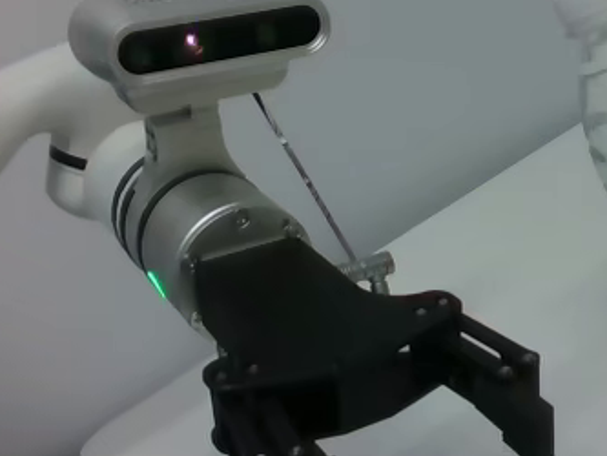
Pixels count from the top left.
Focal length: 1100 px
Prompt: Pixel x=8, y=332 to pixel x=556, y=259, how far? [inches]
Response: approx. 16.1 inches

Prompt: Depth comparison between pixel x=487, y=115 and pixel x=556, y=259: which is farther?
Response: pixel x=487, y=115

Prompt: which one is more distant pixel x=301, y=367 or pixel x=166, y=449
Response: pixel x=166, y=449

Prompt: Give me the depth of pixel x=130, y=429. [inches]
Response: approx. 31.7 inches

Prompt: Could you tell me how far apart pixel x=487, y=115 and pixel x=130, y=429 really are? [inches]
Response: approx. 14.4 inches

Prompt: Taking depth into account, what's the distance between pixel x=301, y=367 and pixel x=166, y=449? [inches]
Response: approx. 16.4 inches

